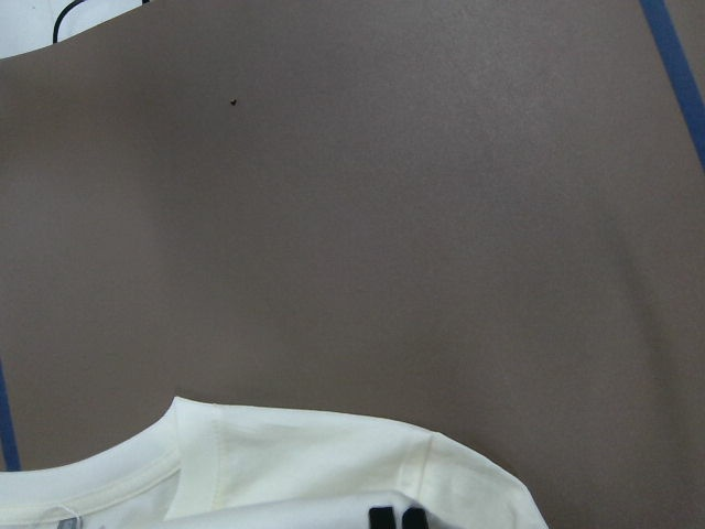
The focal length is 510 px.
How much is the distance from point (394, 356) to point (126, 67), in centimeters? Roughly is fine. 23
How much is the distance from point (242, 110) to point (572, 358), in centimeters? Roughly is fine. 21
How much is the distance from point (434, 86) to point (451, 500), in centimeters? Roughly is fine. 21
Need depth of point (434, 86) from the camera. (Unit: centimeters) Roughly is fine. 26
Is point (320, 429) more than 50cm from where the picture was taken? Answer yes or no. No
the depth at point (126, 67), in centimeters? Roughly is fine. 30
